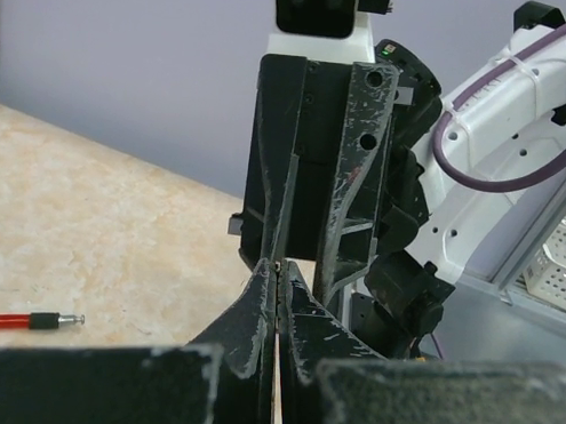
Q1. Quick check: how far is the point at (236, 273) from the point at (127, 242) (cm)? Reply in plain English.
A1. Close to 14.8 cm.

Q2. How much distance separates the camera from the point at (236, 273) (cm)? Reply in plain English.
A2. About 60.4 cm.

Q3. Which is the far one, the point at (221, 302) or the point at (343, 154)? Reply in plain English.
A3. The point at (221, 302), I'd say.

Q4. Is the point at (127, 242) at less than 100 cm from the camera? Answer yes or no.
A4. yes

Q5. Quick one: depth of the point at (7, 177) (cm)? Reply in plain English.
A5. 60.8 cm from the camera.

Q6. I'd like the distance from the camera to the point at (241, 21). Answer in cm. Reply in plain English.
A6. The depth is 70.2 cm.

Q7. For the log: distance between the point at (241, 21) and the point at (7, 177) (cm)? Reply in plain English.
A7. Roughly 41.6 cm in a straight line.

